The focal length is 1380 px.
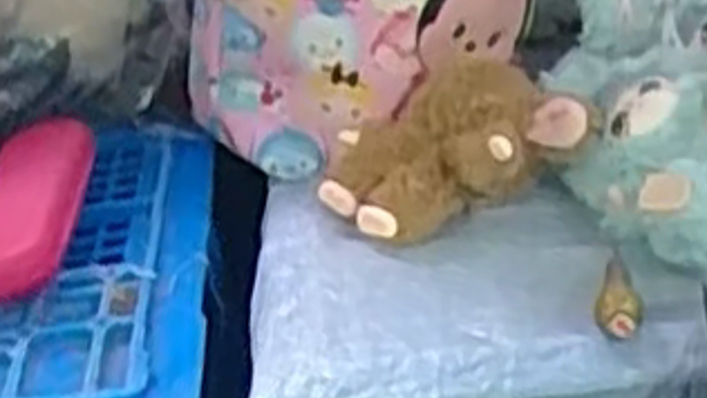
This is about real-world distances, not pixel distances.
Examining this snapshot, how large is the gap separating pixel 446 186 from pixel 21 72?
0.761 feet

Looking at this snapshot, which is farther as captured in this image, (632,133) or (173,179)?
(173,179)

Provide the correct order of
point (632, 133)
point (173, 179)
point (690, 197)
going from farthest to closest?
1. point (173, 179)
2. point (632, 133)
3. point (690, 197)

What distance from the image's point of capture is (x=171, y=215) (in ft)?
2.360

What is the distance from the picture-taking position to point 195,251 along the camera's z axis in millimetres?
688

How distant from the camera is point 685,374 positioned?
579 millimetres

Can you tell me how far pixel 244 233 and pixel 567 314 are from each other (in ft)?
0.703

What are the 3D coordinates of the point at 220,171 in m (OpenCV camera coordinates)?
(-0.072, -0.015, 0.769)

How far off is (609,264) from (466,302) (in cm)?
6.7

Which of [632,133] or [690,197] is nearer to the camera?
[690,197]

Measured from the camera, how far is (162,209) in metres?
0.723

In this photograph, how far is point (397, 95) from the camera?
711mm

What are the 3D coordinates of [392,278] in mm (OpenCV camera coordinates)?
(18, 37, 645)

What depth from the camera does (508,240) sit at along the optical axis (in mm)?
675

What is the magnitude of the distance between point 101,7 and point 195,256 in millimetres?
175

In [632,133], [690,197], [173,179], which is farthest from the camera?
[173,179]

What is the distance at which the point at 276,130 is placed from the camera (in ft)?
2.398

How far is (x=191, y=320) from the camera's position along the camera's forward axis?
63.6 cm

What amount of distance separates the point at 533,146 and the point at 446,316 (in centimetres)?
11.6

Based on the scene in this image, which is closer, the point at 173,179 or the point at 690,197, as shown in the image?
the point at 690,197

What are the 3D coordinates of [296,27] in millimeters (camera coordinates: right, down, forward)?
(-28, -85, 698)

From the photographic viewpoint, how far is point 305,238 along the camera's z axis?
26.94 inches
